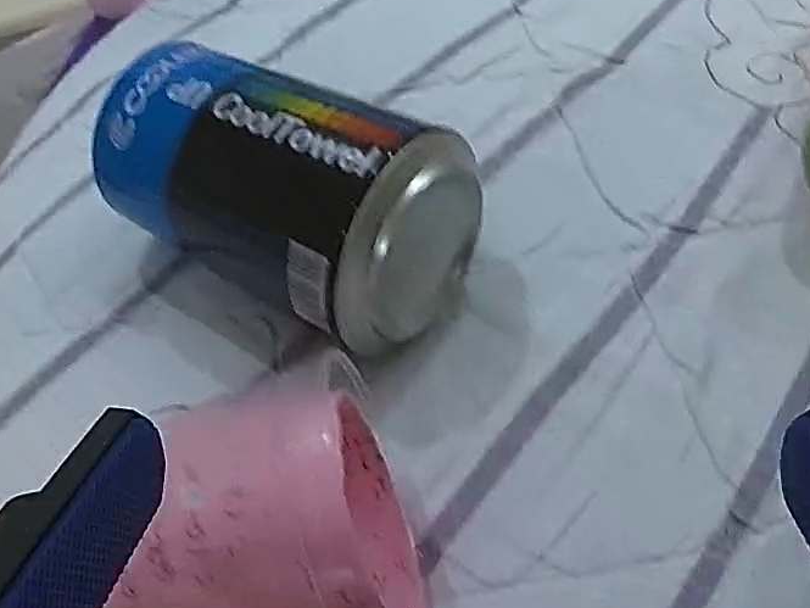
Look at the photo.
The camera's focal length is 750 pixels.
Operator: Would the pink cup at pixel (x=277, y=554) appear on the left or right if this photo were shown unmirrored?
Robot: Left.
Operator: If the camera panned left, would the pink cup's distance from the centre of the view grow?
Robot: No.
